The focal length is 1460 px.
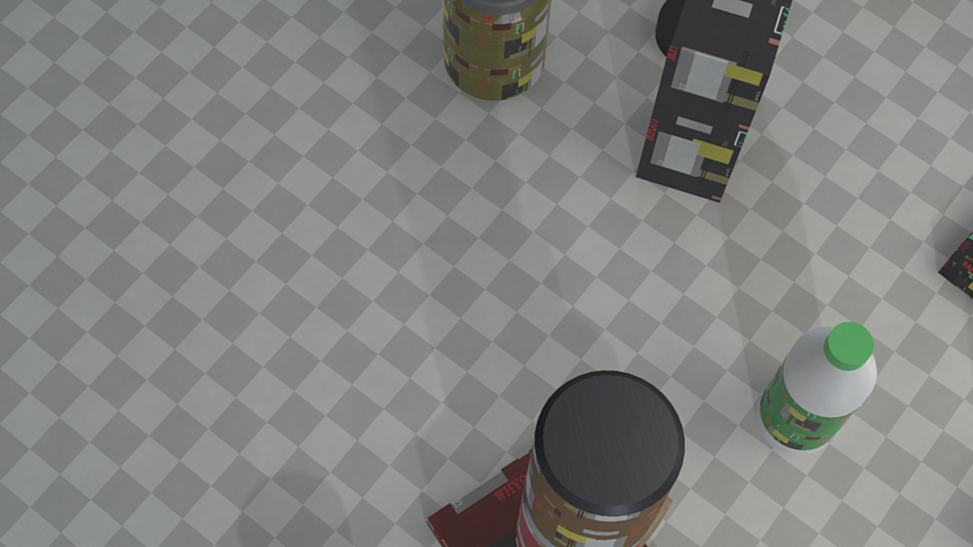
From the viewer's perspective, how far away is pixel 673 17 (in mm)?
1221

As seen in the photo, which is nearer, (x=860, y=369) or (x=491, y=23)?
(x=860, y=369)

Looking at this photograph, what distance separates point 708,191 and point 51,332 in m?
0.526

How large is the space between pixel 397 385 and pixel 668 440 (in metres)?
0.432

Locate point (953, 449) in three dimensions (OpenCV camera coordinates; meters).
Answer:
(0.353, 0.133, 1.102)

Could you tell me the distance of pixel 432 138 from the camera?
1.194 metres

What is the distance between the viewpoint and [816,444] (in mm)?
1073

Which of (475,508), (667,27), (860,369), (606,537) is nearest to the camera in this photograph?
(606,537)

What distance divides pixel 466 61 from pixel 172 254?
278 millimetres

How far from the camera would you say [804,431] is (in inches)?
41.04

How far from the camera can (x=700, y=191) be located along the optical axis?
1.168m

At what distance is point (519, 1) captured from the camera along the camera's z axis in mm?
1079

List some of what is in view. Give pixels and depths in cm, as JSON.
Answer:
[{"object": "box", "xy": [711, 92], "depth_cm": 103.1}]

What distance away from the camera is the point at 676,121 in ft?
3.555

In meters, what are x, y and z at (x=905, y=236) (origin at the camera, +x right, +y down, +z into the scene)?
(0.336, -0.030, 1.169)

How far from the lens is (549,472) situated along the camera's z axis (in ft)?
2.313

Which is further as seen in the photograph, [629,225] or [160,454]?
[629,225]

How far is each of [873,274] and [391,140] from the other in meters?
0.401
